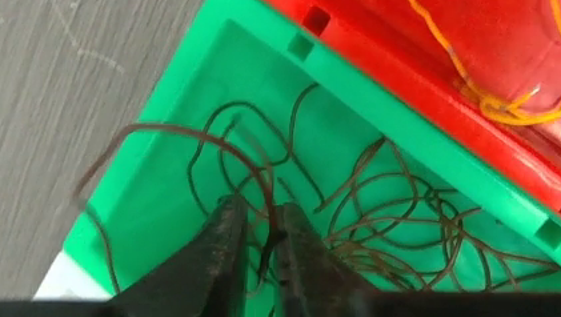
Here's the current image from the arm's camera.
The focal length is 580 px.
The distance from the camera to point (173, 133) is 20.3 centimetres.
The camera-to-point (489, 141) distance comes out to 16.0 centimetres.
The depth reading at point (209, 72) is 19.5 centimetres.
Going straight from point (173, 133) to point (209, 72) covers 2.6 centimetres.
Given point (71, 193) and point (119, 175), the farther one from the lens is point (71, 193).
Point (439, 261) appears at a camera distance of 24.6 centimetres.
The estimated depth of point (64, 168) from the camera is 30.9 centimetres.
